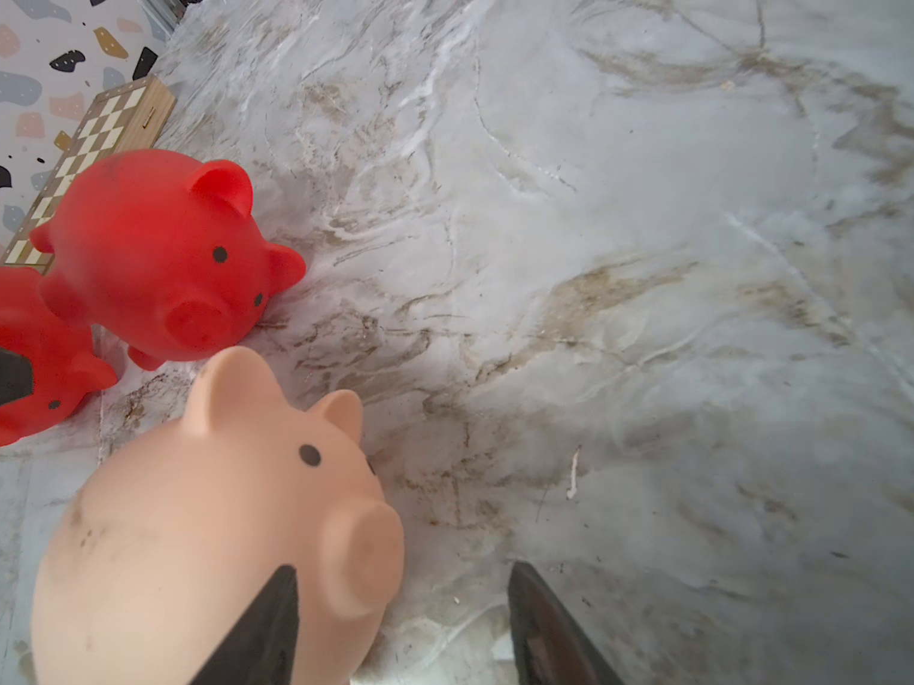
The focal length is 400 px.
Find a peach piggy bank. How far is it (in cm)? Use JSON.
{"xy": [246, 487], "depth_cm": 10.9}
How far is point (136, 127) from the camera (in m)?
0.422
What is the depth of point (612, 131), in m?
0.203
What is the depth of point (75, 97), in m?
0.542
